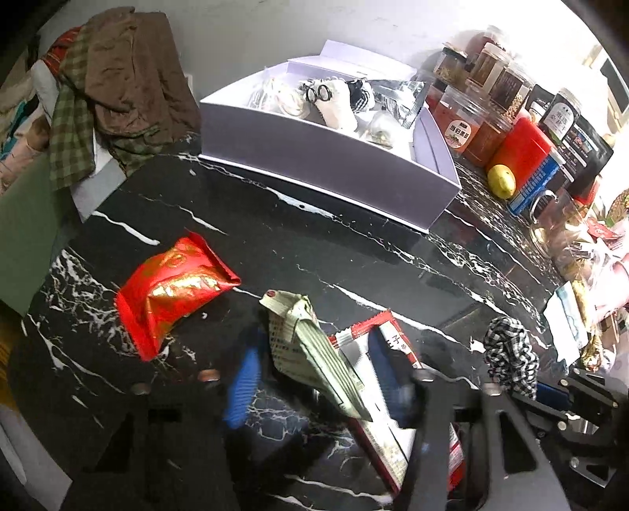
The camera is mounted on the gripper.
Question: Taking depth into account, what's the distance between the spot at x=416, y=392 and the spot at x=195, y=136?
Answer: About 28.2 cm

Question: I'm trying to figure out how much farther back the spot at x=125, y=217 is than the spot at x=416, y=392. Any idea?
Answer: About 7.3 cm

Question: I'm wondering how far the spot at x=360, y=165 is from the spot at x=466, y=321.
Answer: About 15.1 cm

